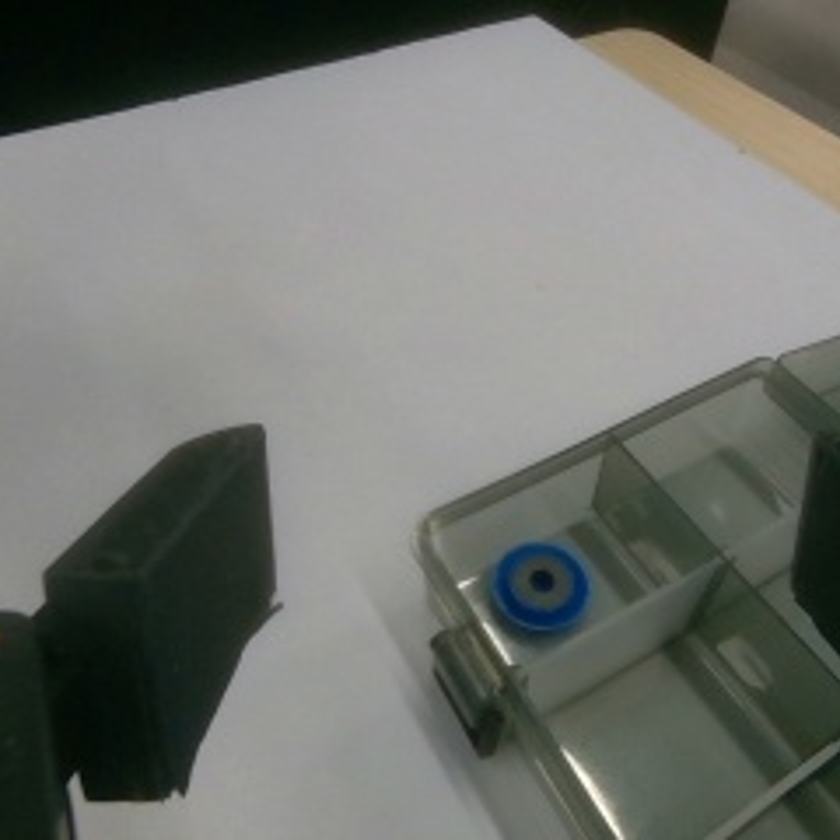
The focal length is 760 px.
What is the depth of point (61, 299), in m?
0.319
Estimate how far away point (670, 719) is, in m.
0.208
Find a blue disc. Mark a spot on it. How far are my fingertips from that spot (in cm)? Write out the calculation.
Where the fingertips would meet: at (524, 464), depth ≈ 11.2 cm
Blue disc: at (540, 582), depth ≈ 23.3 cm
Forward = object depth - fingertip depth = 23.3 - 11.2 = 12.1 cm
Right of the fingertips ≈ 1.5 cm
Down from the fingertips ≈ 4.3 cm
Straight-line distance = √(forward² + right² + down²) = √(12.1² + 1.5² + 4.3²) = 12.9 cm
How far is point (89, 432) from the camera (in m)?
0.272
